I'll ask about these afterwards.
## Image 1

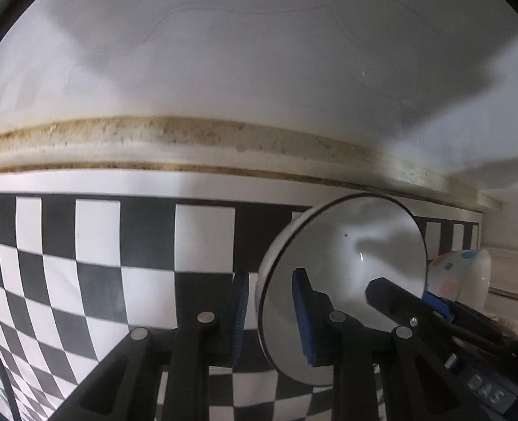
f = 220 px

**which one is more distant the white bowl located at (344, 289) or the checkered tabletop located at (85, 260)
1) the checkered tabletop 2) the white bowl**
2

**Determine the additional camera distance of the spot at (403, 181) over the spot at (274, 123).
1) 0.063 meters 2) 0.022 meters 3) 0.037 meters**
3

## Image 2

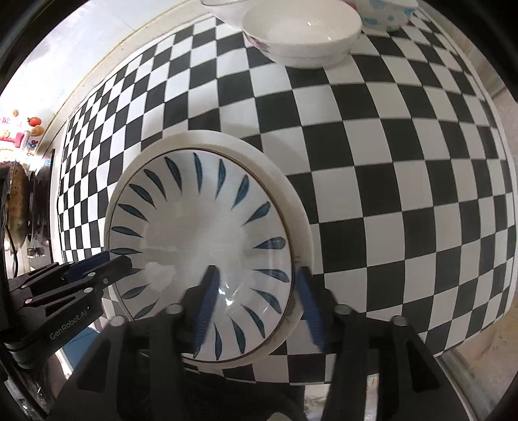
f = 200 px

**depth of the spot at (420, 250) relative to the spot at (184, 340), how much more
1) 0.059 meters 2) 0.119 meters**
1

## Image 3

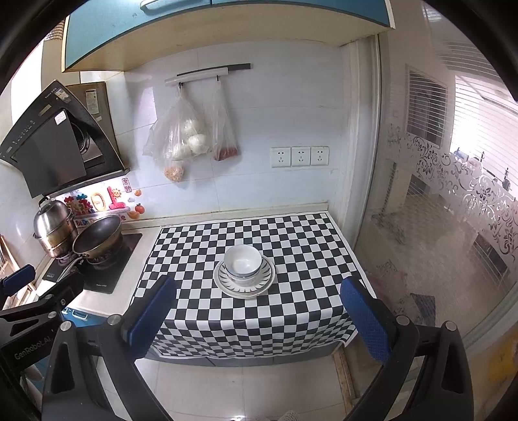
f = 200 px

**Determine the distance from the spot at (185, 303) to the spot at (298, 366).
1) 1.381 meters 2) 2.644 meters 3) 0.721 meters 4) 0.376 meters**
3

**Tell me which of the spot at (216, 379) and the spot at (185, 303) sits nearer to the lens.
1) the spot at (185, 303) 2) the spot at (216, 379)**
1

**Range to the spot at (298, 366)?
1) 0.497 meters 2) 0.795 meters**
2

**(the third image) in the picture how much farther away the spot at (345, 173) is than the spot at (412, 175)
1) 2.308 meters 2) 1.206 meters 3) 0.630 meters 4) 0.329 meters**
4

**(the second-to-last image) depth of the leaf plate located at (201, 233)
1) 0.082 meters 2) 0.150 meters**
2

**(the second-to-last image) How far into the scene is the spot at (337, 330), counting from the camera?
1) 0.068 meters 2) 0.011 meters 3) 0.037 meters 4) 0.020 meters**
1

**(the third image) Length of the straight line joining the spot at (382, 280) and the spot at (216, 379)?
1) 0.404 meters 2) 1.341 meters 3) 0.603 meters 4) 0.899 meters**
4

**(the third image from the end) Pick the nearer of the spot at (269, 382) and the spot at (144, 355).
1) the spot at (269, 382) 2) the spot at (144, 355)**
2

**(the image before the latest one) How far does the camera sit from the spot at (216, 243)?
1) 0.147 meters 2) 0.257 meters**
1

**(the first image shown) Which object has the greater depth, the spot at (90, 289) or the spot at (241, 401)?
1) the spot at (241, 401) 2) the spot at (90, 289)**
1

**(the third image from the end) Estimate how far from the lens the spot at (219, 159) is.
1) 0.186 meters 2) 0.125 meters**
2

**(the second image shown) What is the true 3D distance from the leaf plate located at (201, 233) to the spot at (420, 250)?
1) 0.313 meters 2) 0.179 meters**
2

